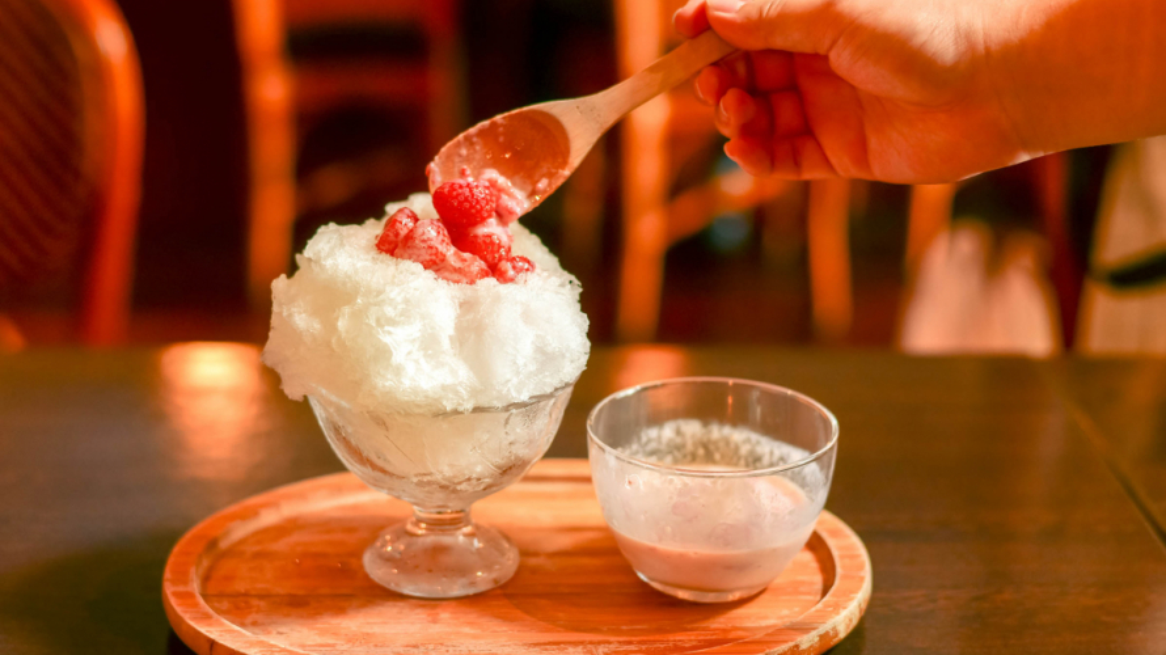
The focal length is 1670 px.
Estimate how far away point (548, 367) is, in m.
0.618
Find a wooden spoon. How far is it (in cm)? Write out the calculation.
Position in the image: (562, 127)
Opposite edges: (431, 190), (730, 46)
Size in the image = sqrt((730 - 431)**2 + (190 - 46)**2) = 332 px
Real size ~ 13.9 cm
Distance from the camera = focal length * real size / size in the image = 1670 * 13.9 / 332 = 69.9 cm
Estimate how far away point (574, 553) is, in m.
0.683
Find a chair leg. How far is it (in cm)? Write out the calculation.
Position in the image: (642, 222)
Opposite edges: (637, 339), (650, 101)
Size in the image = sqrt((650 - 637)**2 + (339 - 101)**2) = 238 px
Real size ~ 26.1 cm
Distance from the camera = focal length * real size / size in the image = 1670 * 26.1 / 238 = 183.1 cm
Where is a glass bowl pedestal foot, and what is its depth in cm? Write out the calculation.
Position in the image: (440, 556)
Opposite edges: (364, 556), (518, 556)
Size in the image = 518 - 364 = 154 px
Real size ~ 6.1 cm
Distance from the camera = focal length * real size / size in the image = 1670 * 6.1 / 154 = 66.1 cm
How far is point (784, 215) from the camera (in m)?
2.186
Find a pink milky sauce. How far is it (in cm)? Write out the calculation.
Position in the image: (722, 553)
Opposite edges: (638, 571), (808, 535)
Size in the image = sqrt((808 - 638)**2 + (571 - 535)**2) = 174 px
Real size ~ 6.6 cm
Distance from the camera = focal length * real size / size in the image = 1670 * 6.6 / 174 = 63.3 cm
